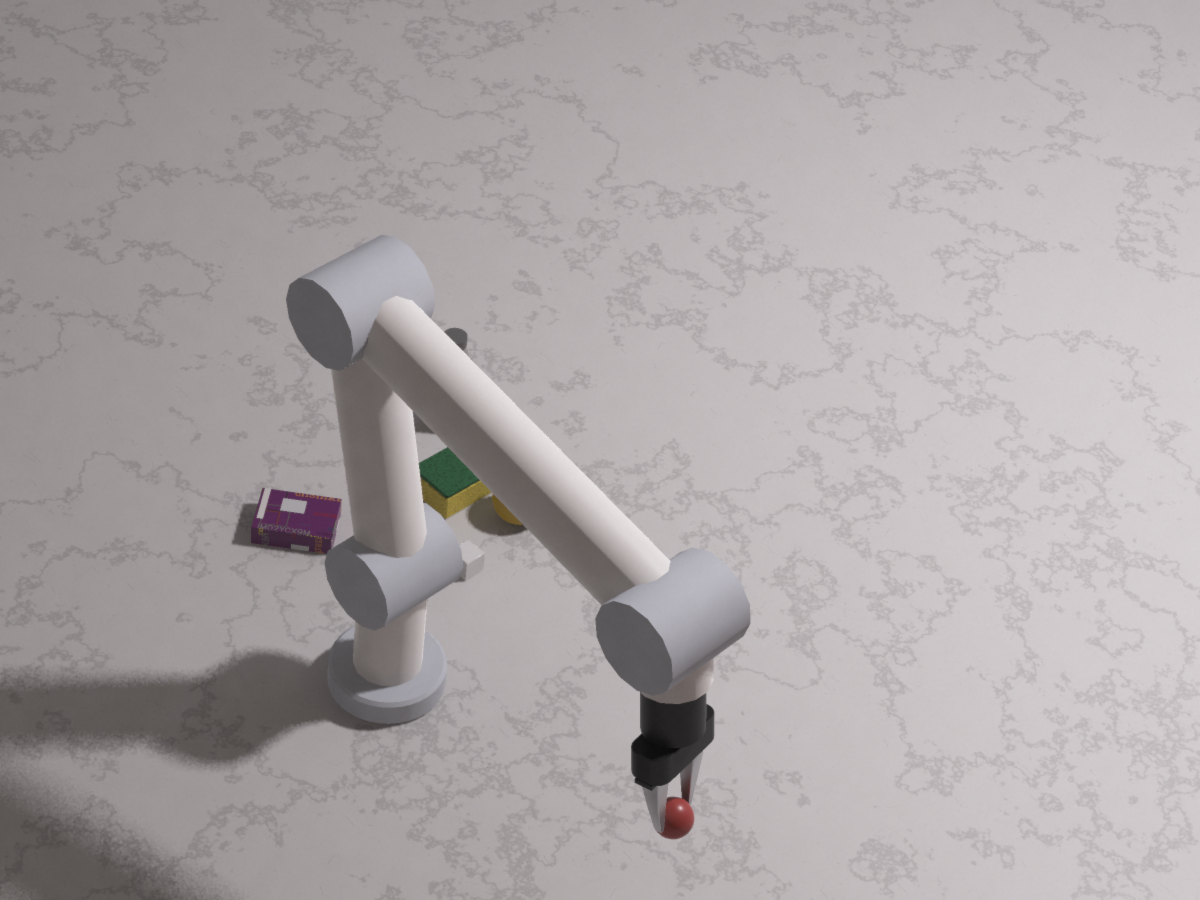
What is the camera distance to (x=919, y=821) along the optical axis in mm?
2767

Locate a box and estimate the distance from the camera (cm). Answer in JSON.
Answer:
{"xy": [296, 520], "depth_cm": 296.8}

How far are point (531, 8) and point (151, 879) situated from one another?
171.0cm

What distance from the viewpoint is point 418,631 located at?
2.749 metres

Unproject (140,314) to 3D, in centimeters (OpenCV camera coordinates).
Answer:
(-59.0, -17.4, 324.7)

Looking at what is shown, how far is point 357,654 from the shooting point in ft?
9.115

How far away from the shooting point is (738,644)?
9.621ft

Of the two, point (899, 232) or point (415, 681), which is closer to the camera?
point (415, 681)

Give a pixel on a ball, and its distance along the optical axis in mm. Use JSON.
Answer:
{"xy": [677, 818], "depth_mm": 2517}

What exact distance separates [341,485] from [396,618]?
411 mm

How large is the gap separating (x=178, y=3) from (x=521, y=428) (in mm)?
1579

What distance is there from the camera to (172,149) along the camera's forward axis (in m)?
3.506

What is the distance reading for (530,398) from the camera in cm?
320.6

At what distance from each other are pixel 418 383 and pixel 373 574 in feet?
0.895

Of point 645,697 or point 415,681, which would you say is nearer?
point 645,697

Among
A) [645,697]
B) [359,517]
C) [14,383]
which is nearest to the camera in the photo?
[645,697]

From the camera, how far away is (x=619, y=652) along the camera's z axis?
238.3 centimetres

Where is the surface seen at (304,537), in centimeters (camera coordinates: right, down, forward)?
(-34.5, 10.2, 295.5)

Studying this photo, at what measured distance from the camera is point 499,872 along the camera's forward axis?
2.659 meters
